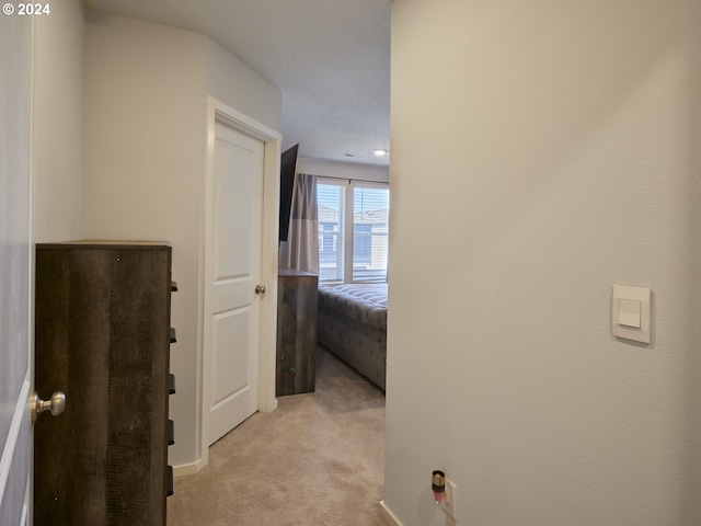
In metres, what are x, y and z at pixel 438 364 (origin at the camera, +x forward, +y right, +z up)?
(1.48, 0.33, -0.38)

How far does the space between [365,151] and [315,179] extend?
2.93ft

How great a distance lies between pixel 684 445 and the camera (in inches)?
30.8

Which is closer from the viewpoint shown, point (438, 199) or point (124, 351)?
point (124, 351)

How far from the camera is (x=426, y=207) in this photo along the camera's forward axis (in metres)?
1.54

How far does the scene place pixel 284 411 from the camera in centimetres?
304

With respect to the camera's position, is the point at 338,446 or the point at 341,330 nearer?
the point at 338,446

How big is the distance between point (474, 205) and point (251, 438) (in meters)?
2.15

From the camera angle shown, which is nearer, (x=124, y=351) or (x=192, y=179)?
(x=124, y=351)

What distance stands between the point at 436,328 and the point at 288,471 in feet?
4.48

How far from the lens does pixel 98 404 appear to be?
1.18 m

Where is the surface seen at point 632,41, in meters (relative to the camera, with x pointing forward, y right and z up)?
(0.86, 0.61, 0.48)

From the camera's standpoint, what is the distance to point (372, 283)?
239 inches

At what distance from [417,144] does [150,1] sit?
148cm

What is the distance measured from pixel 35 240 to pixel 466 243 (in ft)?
4.47

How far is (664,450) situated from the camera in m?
0.81

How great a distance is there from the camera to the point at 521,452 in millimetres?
1145

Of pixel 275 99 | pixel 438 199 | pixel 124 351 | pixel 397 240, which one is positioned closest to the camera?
pixel 124 351

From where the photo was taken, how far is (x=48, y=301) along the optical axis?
1141 millimetres

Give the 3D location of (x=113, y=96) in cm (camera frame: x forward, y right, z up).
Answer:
(204, -122, 85)

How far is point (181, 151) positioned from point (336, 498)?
200cm

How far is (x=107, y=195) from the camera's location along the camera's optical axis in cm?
204

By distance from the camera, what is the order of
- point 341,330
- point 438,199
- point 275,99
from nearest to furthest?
point 438,199, point 275,99, point 341,330
